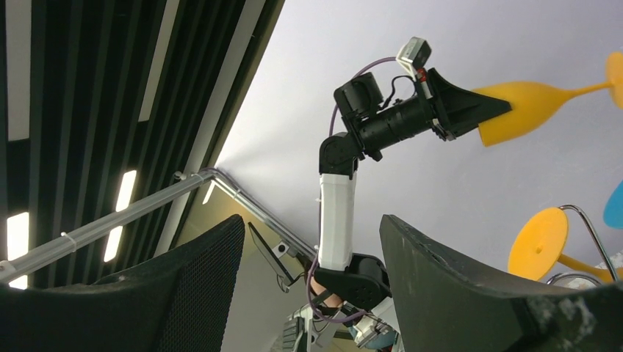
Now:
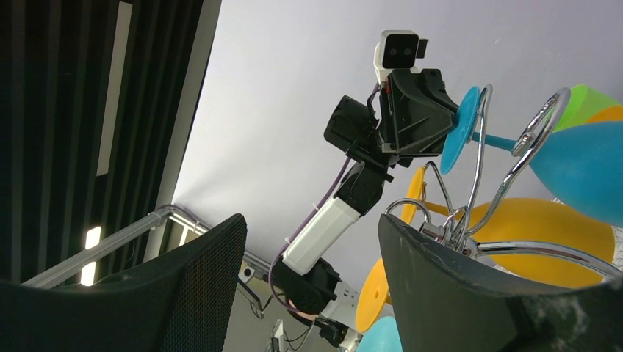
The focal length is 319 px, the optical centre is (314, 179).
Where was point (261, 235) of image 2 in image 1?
[300, 214]
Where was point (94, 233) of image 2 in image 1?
[129, 177]
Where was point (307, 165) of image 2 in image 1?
hidden
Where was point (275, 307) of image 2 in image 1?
[303, 285]
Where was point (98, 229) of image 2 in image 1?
[134, 172]
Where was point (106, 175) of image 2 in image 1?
[147, 122]
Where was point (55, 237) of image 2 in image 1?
[95, 175]
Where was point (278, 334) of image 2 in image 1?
[304, 314]
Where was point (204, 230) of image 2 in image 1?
[244, 199]
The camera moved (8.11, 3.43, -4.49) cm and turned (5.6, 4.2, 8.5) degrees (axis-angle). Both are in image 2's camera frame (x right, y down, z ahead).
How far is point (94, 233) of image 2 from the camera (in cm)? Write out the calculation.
Match in image 1: (129, 177)
Lens distortion: small
With the camera's turn undone = (129, 177) rotated by (-5.6, -4.2, -8.5) degrees = (99, 240)
Shift in y = 240 - 233 = 7 px, too small to triangulate
Depth ≈ 249.1 cm
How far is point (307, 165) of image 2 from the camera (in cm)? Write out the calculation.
Match in image 1: hidden, so can't triangulate
Depth ≈ 89.3 cm
